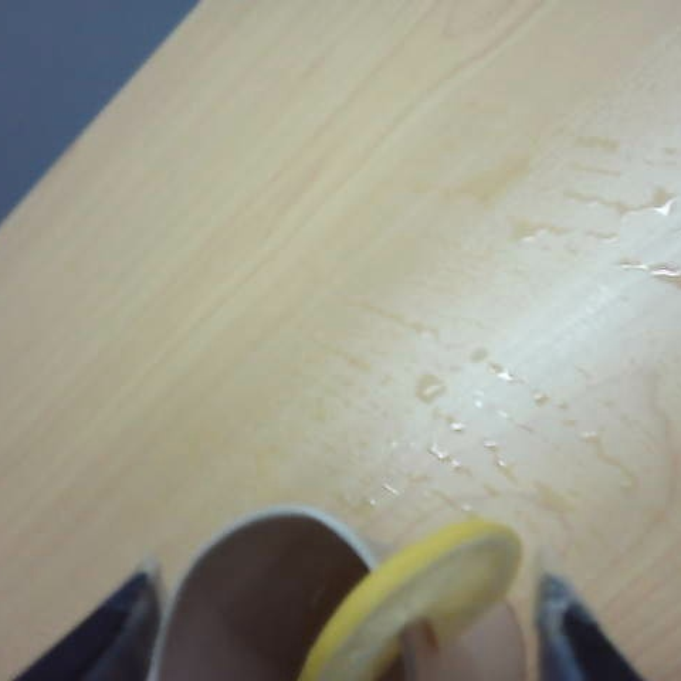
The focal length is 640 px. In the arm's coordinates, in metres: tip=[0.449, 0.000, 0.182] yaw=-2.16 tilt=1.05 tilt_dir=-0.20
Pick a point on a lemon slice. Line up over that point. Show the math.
Lemon slice: pixel (422, 595)
Where the gripper would land: (481, 613)
Offset right in the image ≈ -0.006 m
Offset up in the image ≈ 0.003 m
Image right, in the arm's axes = (cos(yaw), sin(yaw)) = (cos(-2.16), sin(-2.16)) = (-0.556, -0.831)
Image up, in the arm's axes = (-sin(yaw), cos(yaw)) = (0.831, -0.556)
Move = offset right × image right + offset up × image up = -0.006 × (-0.556, -0.831) + 0.003 × (0.831, -0.556) = (0.006, 0.003) m
Goal = tip + move = (0.449, 0.000) + (0.006, 0.003) = (0.455, 0.003) m
Distance to move = √(0.006² + 0.003²) = 0.007 m
Lined up before moving (within 0.02 m)? 0.007 < 0.02, so yes
